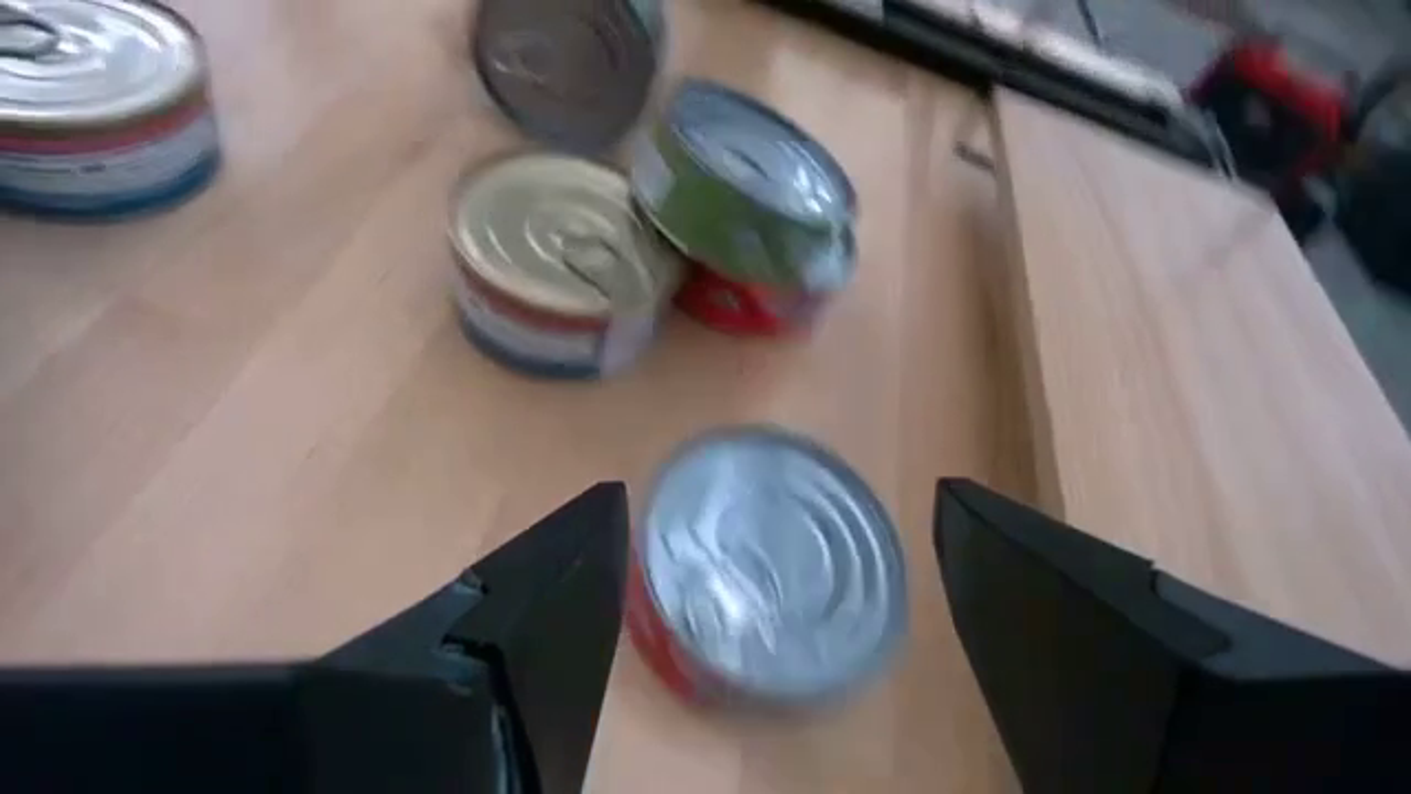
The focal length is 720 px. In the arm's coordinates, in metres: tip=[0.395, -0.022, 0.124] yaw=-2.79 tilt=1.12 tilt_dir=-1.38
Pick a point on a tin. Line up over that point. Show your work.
Tin: at (766, 574)
Spot straight below the gripper: (594, 751)
Error right in the picture ≈ 0.041 m
Error up in the picture ≈ 0.044 m
Picture right, in the arm's axes = (cos(yaw), sin(yaw)) = (cos(-2.79), sin(-2.79)) = (-0.939, -0.344)
Picture up, in the arm's axes = (-sin(yaw), cos(yaw)) = (0.344, -0.939)
Move = error right · picture right + error up · picture up = 0.041 · (-0.939, -0.344) + 0.044 · (0.344, -0.939) = (-0.023, -0.055) m
Target = tip + move = (0.395, -0.022) + (-0.023, -0.055) = (0.372, -0.077) m
Length of the move = √((-0.023)² + (-0.055)²) = 0.060 m
Lined up already (within 0.02 m)? 0.060 ≥ 0.02, so no
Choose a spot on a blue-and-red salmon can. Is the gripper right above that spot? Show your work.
Blue-and-red salmon can: at (565, 265)
Spot straight below the gripper: (594, 751)
Error right in the picture ≈ -0.035 m
Error up in the picture ≈ 0.142 m
Picture right, in the arm's axes = (cos(yaw), sin(yaw)) = (cos(-2.79), sin(-2.79)) = (-0.939, -0.344)
Picture up, in the arm's axes = (-sin(yaw), cos(yaw)) = (0.344, -0.939)
Move = error right · picture right + error up · picture up = -0.035 · (-0.939, -0.344) + 0.142 · (0.344, -0.939) = (0.082, -0.121) m
Target = tip + move = (0.395, -0.022) + (0.082, -0.121) = (0.477, -0.143) m
Length of the move = √(0.082² + (-0.121)²) = 0.146 m
Lined up (within 0.02 m)? 0.146 ≥ 0.02, so no
